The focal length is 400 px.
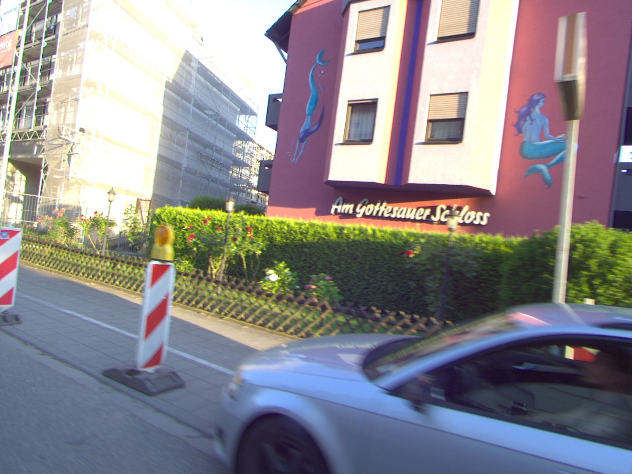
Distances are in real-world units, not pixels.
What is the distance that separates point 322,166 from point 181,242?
5.50 m

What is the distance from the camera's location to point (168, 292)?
4164 mm

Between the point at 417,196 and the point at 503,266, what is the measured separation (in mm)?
5274

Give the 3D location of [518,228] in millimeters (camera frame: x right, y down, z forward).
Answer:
(5655, -218, 11074)

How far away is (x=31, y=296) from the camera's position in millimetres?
7962

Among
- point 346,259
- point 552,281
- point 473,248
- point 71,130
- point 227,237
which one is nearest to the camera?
point 552,281

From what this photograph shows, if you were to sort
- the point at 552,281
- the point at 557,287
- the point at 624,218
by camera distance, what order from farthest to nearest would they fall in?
the point at 624,218 → the point at 552,281 → the point at 557,287

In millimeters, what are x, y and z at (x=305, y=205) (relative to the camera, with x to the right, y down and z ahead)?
(-379, -1109, 14944)

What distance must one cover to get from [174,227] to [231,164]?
55.6 feet

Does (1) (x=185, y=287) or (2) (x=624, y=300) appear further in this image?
(1) (x=185, y=287)

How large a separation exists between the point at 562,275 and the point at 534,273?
26.0 inches

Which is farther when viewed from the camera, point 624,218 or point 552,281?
point 624,218

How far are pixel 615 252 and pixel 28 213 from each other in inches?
1144

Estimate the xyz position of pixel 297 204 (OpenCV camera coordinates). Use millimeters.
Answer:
(-658, -1155, 15109)

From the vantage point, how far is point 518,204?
439 inches

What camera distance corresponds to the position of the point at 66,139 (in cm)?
1744

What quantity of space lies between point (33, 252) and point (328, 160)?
33.7 ft

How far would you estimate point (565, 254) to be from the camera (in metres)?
5.30

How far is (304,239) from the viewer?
1028 centimetres

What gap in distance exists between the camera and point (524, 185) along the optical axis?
11.1 metres

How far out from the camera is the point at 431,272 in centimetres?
748

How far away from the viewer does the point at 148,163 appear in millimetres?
22925

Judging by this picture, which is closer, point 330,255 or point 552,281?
point 552,281
